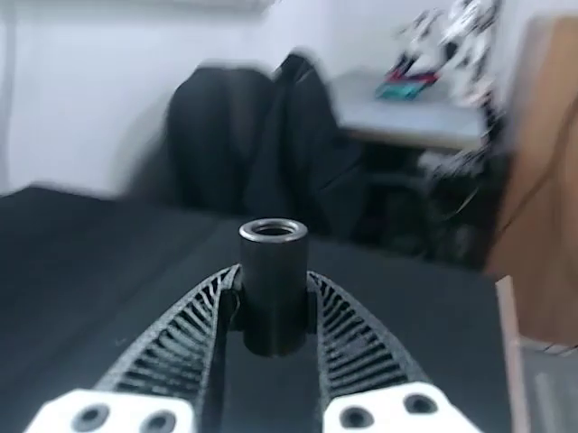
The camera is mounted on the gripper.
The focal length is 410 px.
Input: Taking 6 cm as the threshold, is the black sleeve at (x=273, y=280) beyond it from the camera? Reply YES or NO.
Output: YES
